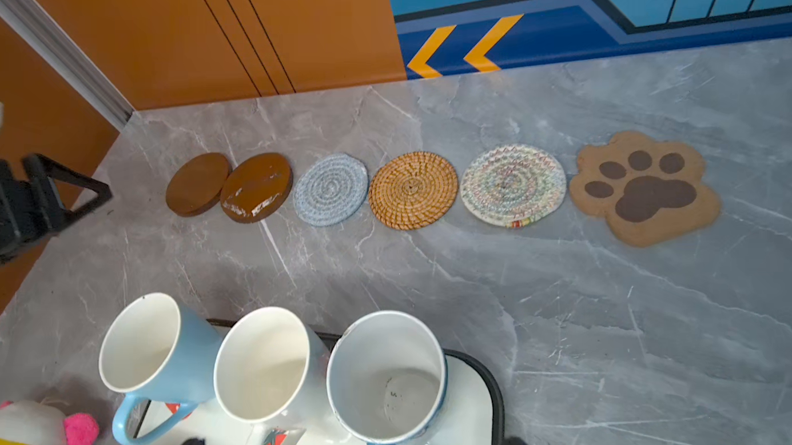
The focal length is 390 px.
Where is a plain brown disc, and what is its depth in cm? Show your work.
Location: (258, 183)
Opposite edges: (229, 216), (285, 159)
Span in pixels = sqrt((285 - 229)^2 + (216 - 159)^2) = 80 px
Physical span ≈ 10.8 cm
Distance = focal length * physical span / span in pixels = 390 * 10.8 / 80 = 52.6 cm
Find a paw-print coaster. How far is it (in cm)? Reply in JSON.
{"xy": [636, 183], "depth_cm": 37.7}
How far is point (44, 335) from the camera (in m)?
0.54
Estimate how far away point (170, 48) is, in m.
0.66
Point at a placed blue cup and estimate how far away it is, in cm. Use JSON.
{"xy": [174, 345], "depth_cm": 32.3}
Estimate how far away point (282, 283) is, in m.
0.46
